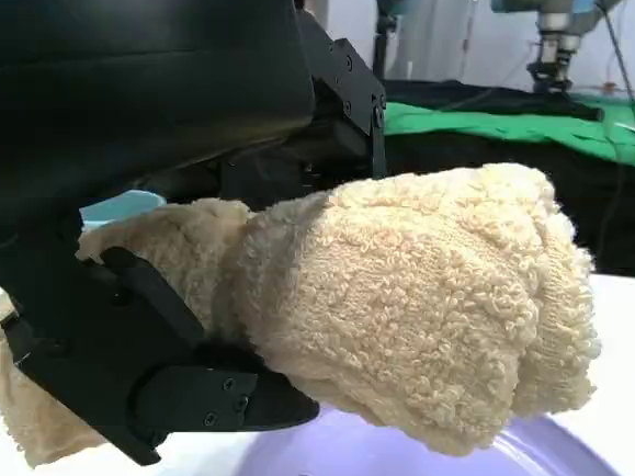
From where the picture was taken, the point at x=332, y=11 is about 164.9 cm away.
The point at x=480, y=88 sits 103.6 cm from the camera.
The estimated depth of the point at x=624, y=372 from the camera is 32.0 cm.
